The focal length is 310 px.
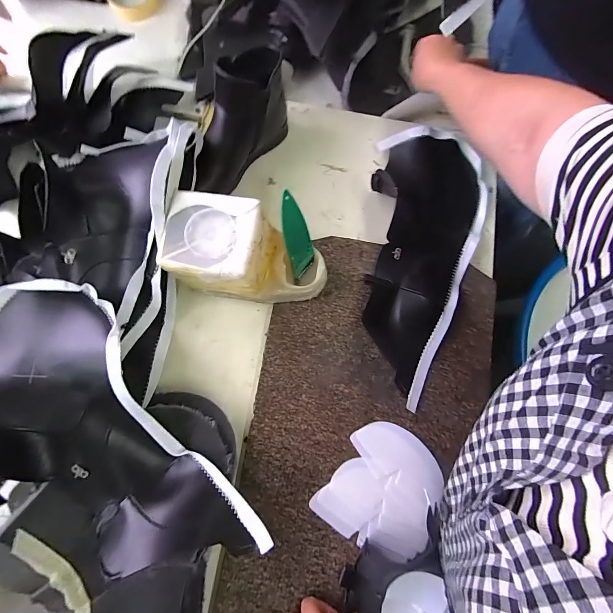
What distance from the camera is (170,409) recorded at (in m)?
0.41

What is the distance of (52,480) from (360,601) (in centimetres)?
41.3

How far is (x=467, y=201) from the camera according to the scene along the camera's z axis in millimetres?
541

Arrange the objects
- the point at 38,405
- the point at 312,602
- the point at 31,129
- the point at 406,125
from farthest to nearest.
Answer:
the point at 406,125 → the point at 31,129 → the point at 312,602 → the point at 38,405

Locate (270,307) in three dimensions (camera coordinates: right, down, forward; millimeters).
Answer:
(-57, 1, 496)

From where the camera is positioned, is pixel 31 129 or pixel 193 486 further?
pixel 31 129

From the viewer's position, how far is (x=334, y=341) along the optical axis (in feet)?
1.57

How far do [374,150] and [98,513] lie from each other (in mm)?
654

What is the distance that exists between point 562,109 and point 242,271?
1.179 feet

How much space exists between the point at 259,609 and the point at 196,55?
0.85 metres

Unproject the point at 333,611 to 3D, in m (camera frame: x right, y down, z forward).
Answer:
(0.034, 0.395, 0.406)

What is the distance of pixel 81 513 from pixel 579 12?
31.41 inches

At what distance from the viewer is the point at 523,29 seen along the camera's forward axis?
0.45 m

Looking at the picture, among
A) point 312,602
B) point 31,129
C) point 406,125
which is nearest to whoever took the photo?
point 312,602

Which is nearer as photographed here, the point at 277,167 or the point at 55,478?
the point at 55,478

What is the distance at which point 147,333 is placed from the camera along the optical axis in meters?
0.46

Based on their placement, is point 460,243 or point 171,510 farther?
point 460,243

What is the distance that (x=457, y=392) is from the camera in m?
0.47

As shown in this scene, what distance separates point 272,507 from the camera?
42.9cm

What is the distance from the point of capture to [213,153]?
47.1cm

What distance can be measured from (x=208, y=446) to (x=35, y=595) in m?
0.21

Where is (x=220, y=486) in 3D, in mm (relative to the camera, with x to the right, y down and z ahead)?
(-104, 217, 378)

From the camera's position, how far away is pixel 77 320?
403mm
